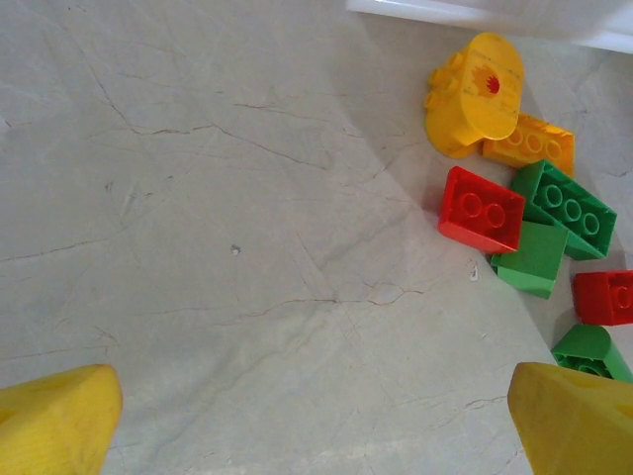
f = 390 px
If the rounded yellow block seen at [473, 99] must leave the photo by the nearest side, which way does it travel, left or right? Right
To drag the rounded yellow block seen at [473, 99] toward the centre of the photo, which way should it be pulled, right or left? Left
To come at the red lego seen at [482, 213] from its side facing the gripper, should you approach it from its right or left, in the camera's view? Left
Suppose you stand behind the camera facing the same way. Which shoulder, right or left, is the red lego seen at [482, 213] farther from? Left
